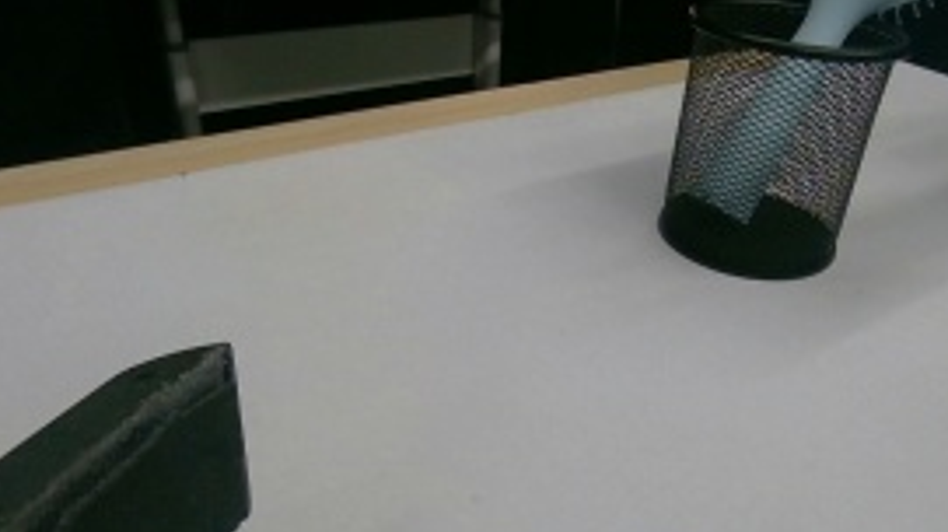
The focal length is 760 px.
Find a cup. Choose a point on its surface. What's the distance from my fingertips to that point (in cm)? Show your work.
Where the fingertips would meet: pixel (610, 372), depth ≈ 11.4 cm
Cup: pixel (778, 103), depth ≈ 28.9 cm
Forward = object depth − fingertip depth = 28.9 − 11.4 = 17.5 cm
Right of the fingertips ≈ 7.9 cm
Down from the fingertips ≈ -9.1 cm
Total distance = √(forward² + right² + down²) = √(17.5² + 7.9² + (-9.1)²) = 21.2 cm
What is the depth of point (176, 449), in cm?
7.2
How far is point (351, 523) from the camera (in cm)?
20.9
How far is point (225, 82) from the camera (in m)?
1.641
